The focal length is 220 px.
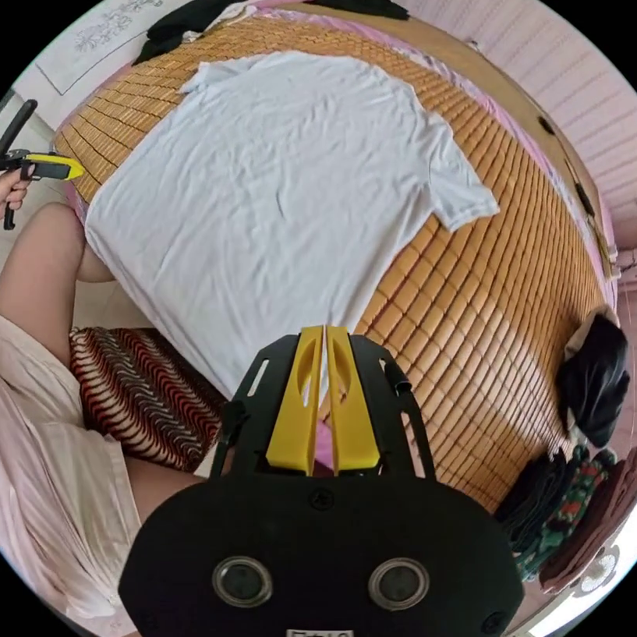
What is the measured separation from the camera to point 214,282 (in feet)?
0.730

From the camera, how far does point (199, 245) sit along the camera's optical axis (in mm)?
222

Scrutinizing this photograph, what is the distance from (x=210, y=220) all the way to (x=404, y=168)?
0.894 ft

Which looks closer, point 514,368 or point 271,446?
point 271,446

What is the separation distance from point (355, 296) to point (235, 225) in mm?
159

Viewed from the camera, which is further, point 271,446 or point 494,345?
point 494,345

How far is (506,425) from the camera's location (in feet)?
0.844

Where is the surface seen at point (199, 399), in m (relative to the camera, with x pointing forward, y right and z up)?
(0.369, -0.230, -0.154)

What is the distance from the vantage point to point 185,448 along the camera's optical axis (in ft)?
0.858

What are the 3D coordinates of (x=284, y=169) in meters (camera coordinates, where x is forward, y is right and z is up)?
(0.238, -0.043, 0.187)

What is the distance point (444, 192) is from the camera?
0.863ft

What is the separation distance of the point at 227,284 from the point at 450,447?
362mm

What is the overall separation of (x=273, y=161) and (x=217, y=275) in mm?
163

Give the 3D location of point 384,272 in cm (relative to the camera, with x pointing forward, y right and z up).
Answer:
(24.4, 7.7, 5.4)

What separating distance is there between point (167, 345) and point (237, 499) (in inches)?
19.33

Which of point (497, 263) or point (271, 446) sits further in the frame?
point (497, 263)

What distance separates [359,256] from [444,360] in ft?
0.552

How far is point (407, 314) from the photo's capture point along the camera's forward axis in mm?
244

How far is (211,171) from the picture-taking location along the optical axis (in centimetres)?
22.6

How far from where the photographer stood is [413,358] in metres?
0.241

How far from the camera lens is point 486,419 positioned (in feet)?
0.825
